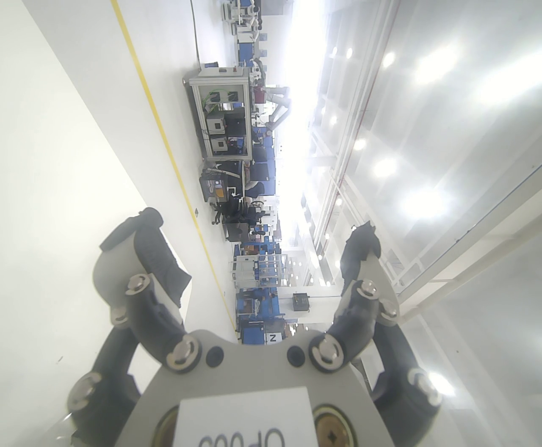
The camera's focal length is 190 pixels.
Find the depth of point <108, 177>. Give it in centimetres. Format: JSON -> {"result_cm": 42.9}
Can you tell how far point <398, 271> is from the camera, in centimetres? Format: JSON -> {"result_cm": 542.9}
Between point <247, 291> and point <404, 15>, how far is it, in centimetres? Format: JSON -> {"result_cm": 810.5}
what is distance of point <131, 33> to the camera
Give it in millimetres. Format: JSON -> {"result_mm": 1577}
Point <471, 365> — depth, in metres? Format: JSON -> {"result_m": 3.587}
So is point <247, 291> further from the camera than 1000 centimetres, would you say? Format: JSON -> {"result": false}
